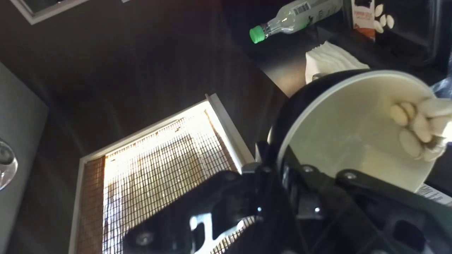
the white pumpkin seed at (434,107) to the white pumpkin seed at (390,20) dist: 25.6 cm
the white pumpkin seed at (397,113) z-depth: 18.3 cm
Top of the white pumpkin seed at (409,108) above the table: 16.0 cm
